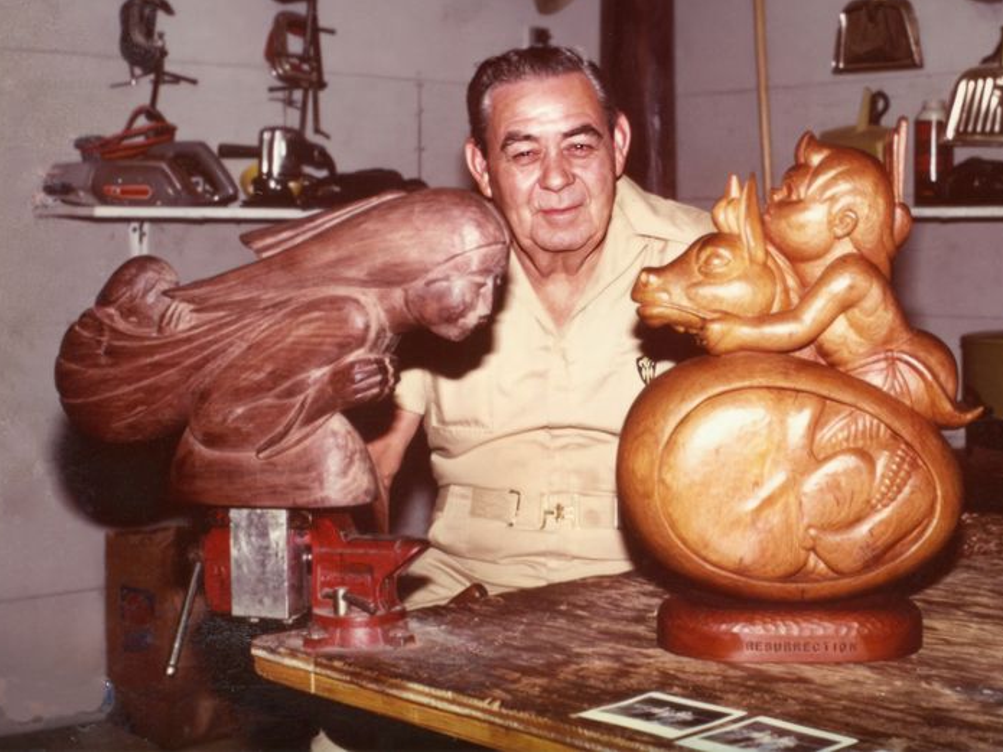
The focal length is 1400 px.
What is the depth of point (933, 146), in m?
4.996
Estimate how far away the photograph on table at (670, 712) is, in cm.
169.5
